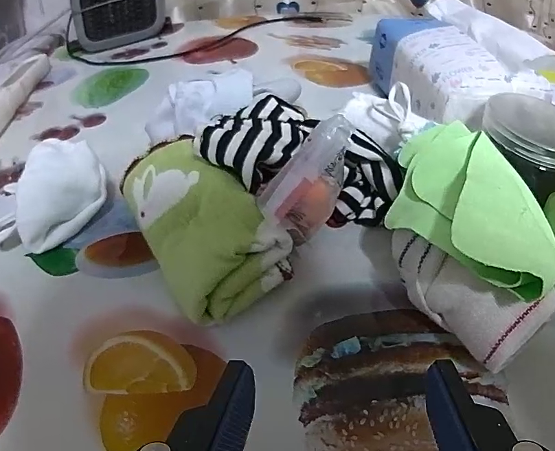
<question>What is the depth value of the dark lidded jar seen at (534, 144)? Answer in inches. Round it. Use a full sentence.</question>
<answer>Measured from the camera, the dark lidded jar seen at (534, 144) is 7 inches away.</answer>
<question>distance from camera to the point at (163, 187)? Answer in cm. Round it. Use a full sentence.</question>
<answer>The point at (163, 187) lies at roughly 21 centimetres from the camera.</answer>
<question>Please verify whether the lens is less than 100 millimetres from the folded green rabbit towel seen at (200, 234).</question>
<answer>No.</answer>
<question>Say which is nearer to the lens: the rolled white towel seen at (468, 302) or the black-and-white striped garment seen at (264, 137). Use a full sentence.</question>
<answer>Of the two, the rolled white towel seen at (468, 302) and the black-and-white striped garment seen at (264, 137), the one nearest the camera is the rolled white towel.</answer>
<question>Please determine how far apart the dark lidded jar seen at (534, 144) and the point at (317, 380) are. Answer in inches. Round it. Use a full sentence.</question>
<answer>The distance separating the dark lidded jar seen at (534, 144) and the point at (317, 380) is roughly 6 inches.</answer>
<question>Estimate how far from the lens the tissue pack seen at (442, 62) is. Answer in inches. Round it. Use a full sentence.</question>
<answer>The camera is separated from the tissue pack seen at (442, 62) by 10 inches.</answer>
